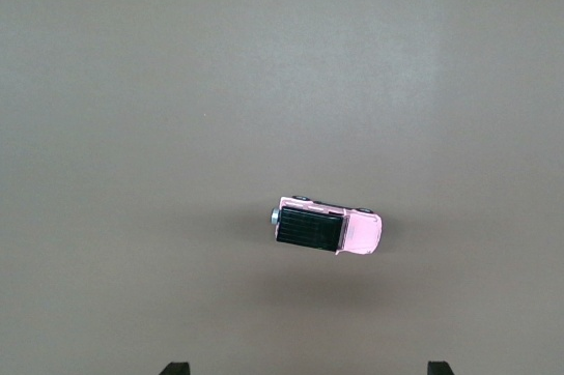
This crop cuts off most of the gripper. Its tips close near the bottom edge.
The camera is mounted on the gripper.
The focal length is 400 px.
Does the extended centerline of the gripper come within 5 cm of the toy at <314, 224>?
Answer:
yes
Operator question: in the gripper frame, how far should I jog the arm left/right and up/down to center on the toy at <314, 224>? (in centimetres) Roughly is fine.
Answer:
It's 1 cm left and 3 cm up in the gripper's frame.
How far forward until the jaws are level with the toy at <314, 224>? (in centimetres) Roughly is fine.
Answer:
That'd be 30 cm.
